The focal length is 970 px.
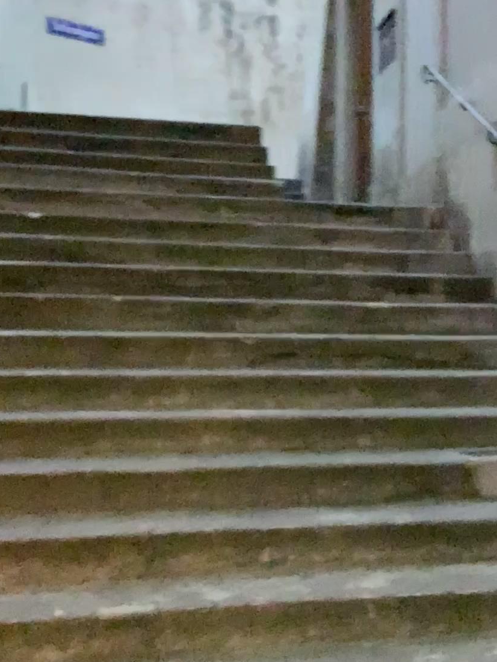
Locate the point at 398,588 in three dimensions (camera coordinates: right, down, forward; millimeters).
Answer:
(473, 811, 2991)

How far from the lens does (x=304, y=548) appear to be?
3.21 m

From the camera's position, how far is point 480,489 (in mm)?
3601

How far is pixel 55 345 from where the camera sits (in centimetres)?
423

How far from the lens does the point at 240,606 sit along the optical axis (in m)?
2.91

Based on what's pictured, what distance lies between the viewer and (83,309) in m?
4.53

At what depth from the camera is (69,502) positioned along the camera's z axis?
327 cm

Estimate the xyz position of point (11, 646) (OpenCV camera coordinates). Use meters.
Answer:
(-0.67, 0.89, 2.71)

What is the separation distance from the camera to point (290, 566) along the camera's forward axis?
3103mm

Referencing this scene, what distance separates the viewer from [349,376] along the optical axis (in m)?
4.25

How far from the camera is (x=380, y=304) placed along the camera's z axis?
4.88 meters

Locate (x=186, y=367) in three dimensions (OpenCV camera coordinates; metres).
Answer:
(-0.26, 0.16, 4.17)
